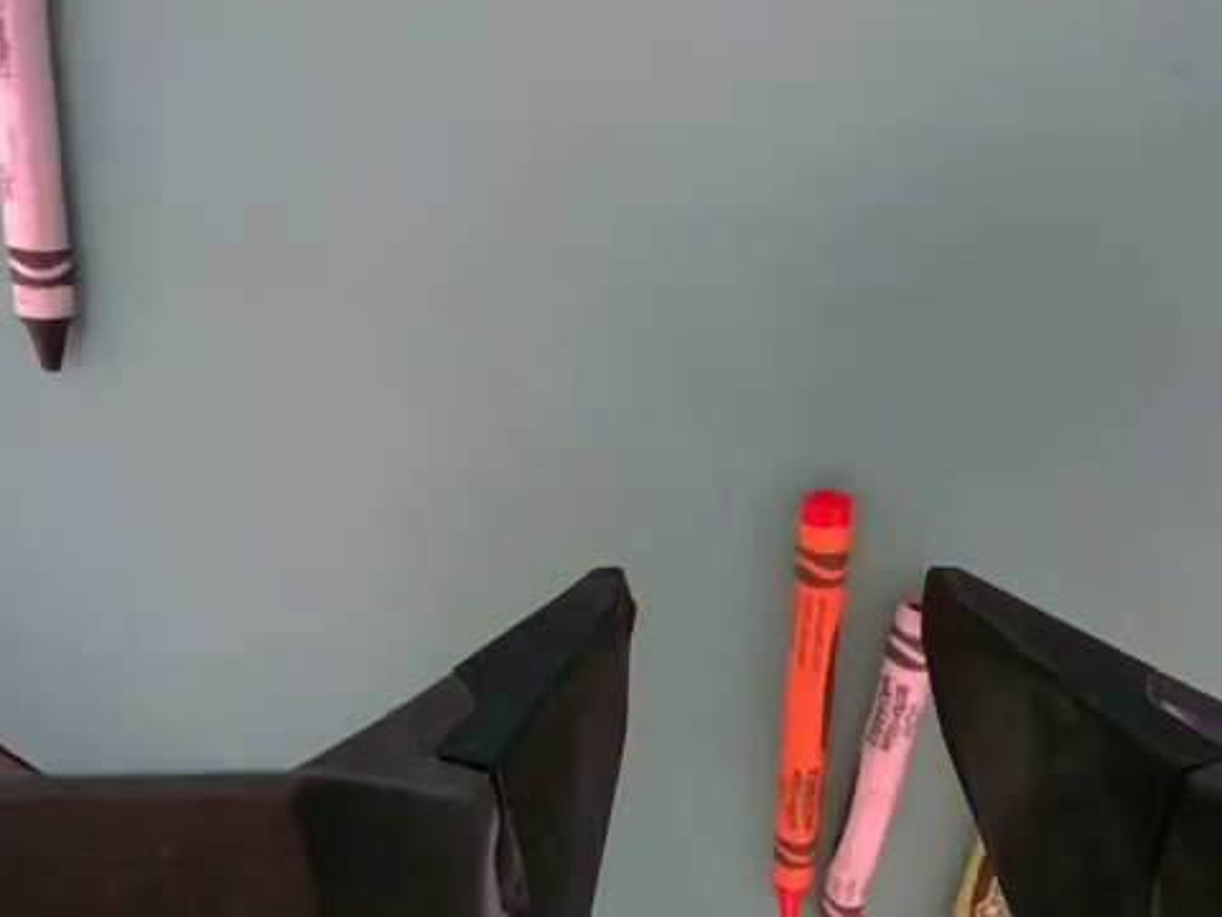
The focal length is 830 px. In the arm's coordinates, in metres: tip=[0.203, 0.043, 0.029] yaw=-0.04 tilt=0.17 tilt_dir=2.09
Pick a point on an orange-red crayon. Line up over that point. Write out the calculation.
Orange-red crayon: at (813, 689)
Going straight down, the gripper lands at: (777, 527)
Offset right in the image ≈ 0.006 m
Offset up in the image ≈ -0.028 m
Image right, in the arm's axes = (cos(yaw), sin(yaw)) = (cos(-0.04), sin(-0.04)) = (0.999, -0.040)
Image up, in the arm's axes = (-sin(yaw), cos(yaw)) = (0.040, 0.999)
Move = offset right * image right + offset up * image up = 0.006 * (0.999, -0.040) + (-0.028) * (0.040, 0.999) = (0.005, -0.028) m
New position = tip + move = (0.203, 0.043) + (0.005, -0.028) = (0.208, 0.015) m
Length of the move = sqrt(0.005^2 + (-0.028)^2) = 0.028 m
Lined up already (within 0.02 m)? 0.028 >= 0.02, so no
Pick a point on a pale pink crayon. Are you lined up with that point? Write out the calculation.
Pale pink crayon: at (877, 750)
Going straight down, the gripper lands at: (777, 527)
Offset right in the image ≈ 0.019 m
Offset up in the image ≈ -0.041 m
Image right, in the arm's axes = (cos(yaw), sin(yaw)) = (cos(-0.04), sin(-0.04)) = (0.999, -0.040)
Image up, in the arm's axes = (-sin(yaw), cos(yaw)) = (0.040, 0.999)
Move = offset right * image right + offset up * image up = 0.019 * (0.999, -0.040) + (-0.041) * (0.040, 0.999) = (0.017, -0.042) m
New position = tip + move = (0.203, 0.043) + (0.017, -0.042) = (0.220, 0.001) m
Length of the move = sqrt(0.017^2 + (-0.042)^2) = 0.045 m
Lined up (within 0.02 m)? 0.045 >= 0.02, so no
